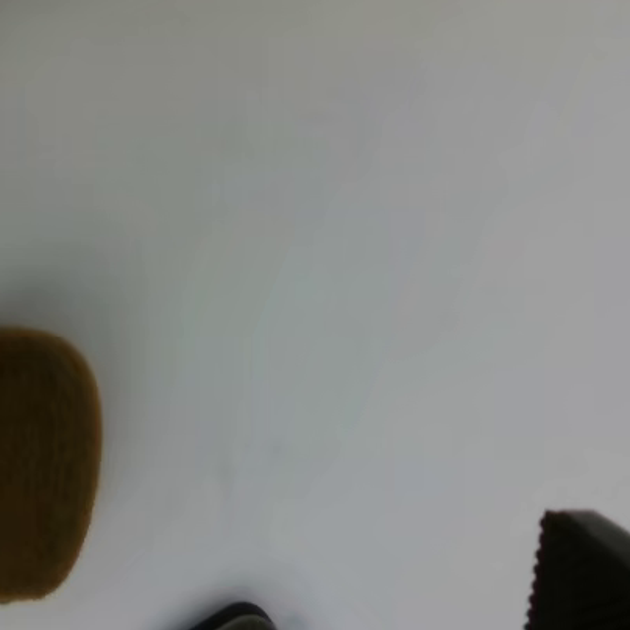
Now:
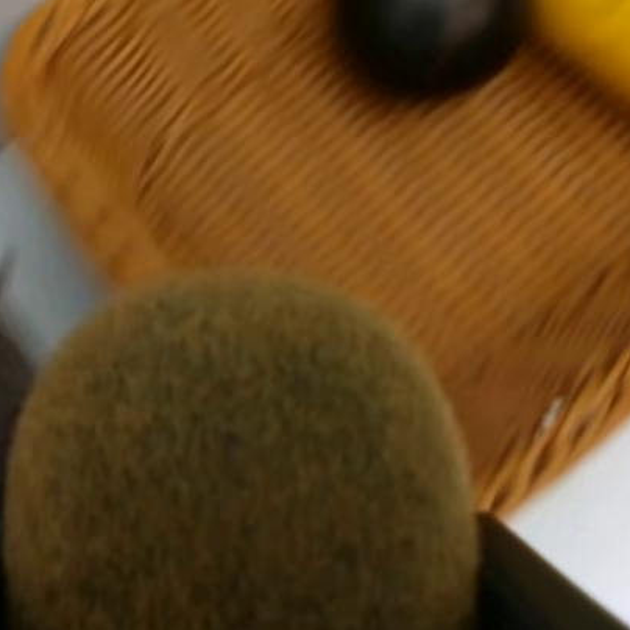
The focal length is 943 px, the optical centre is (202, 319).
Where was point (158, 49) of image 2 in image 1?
out of view
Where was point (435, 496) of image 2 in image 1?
moved
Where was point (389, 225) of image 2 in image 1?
out of view
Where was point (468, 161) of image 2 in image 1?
out of view
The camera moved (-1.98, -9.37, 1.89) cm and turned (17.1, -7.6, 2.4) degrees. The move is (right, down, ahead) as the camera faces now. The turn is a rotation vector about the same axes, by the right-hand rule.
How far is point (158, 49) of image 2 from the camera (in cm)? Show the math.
Match in image 1: out of view, so can't triangulate
Depth: about 34.5 cm
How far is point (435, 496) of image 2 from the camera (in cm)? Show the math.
Match in image 1: it moved, so can't triangulate
Depth: about 9.5 cm
